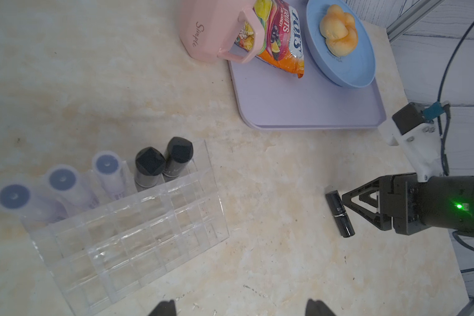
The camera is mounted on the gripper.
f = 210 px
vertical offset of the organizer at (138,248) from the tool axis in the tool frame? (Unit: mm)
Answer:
down: 66 millimetres
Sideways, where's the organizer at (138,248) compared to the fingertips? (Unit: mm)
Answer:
left: 102 millimetres
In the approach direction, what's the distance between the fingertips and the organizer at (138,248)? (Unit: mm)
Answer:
approximately 108 millimetres
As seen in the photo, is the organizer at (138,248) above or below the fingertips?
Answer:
above
